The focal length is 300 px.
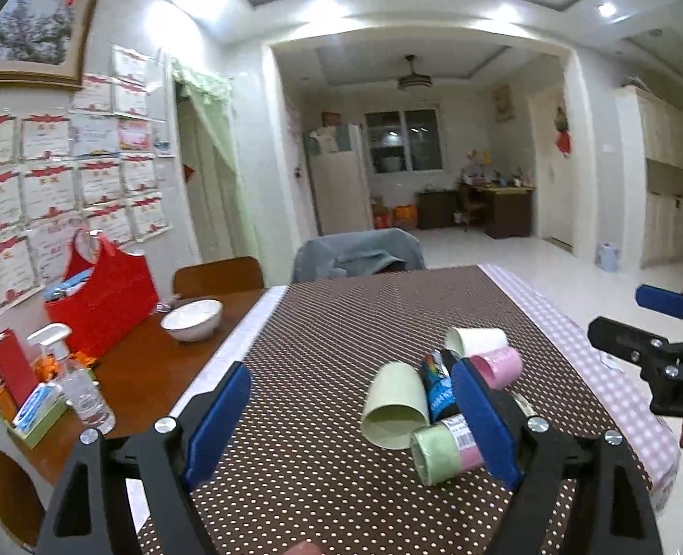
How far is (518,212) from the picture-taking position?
3.431 m

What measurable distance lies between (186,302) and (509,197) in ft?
12.735

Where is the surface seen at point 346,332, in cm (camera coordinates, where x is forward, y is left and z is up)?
(60.9, -1.1, -11.4)

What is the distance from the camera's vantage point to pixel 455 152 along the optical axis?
4528 mm

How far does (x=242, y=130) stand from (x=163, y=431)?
2637 millimetres

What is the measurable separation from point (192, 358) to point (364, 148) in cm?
482.9

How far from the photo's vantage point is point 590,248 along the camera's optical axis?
2.329m

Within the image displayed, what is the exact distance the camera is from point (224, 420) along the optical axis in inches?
3.38

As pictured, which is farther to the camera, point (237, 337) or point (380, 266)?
point (380, 266)

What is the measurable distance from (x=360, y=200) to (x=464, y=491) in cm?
381.9

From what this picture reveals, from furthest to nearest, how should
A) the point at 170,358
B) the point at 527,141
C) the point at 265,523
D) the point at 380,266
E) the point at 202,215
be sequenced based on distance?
1. the point at 527,141
2. the point at 202,215
3. the point at 380,266
4. the point at 170,358
5. the point at 265,523

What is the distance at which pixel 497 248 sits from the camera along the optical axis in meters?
3.243

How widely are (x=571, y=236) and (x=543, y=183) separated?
811 mm

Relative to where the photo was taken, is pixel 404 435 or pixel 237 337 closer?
pixel 404 435

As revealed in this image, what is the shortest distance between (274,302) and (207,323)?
214 mm

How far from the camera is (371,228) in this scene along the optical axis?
13.367 ft

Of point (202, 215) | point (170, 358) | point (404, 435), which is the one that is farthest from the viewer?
point (202, 215)

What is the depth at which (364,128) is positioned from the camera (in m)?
4.583

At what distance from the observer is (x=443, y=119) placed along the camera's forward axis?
4.349m

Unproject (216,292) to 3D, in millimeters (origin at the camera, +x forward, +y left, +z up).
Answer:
(1091, 492, -58)

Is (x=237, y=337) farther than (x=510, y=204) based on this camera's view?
No

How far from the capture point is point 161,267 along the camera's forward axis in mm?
1262

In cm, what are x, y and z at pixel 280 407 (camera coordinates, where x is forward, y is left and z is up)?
(41.4, 9.3, -19.8)
